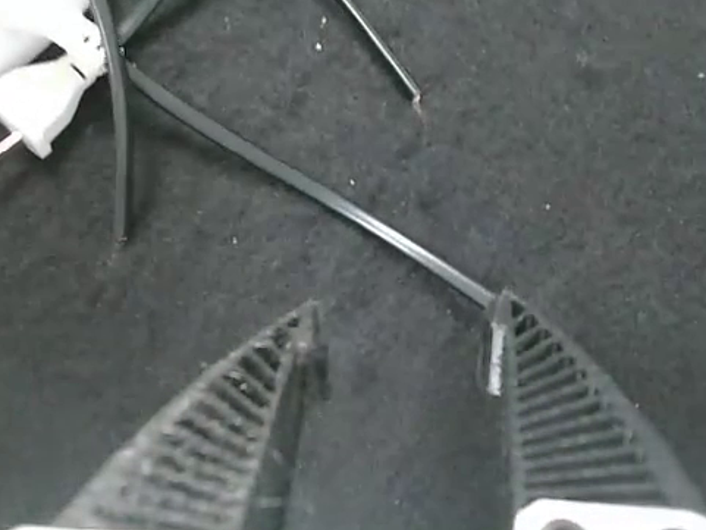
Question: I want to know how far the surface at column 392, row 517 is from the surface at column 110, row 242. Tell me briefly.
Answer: I get 10.3 cm.

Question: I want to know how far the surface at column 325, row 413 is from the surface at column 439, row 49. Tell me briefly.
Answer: I get 11.4 cm.

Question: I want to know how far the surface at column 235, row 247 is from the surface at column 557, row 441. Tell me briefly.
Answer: I get 11.1 cm.

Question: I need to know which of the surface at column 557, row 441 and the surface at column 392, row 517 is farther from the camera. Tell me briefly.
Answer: It would be the surface at column 392, row 517.

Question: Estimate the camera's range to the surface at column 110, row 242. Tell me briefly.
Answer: Depth: 18.2 cm.

